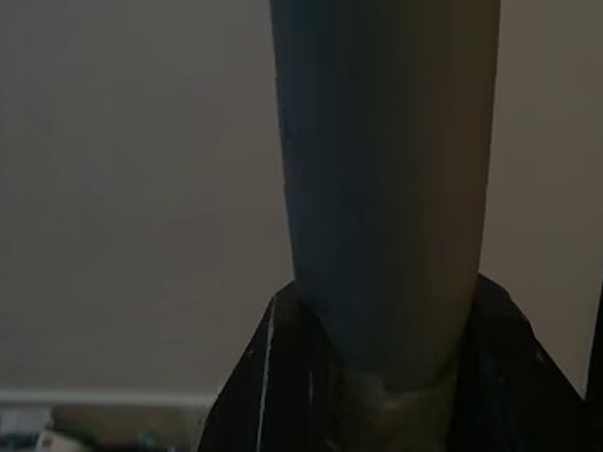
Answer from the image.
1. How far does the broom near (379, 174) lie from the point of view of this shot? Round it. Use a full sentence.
The z-distance from the camera to the broom near (379, 174) is 3 in.
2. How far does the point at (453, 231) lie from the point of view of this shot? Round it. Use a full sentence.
The z-distance from the camera to the point at (453, 231) is 3 in.
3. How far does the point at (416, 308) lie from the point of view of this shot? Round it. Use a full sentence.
The z-distance from the camera to the point at (416, 308) is 3 in.
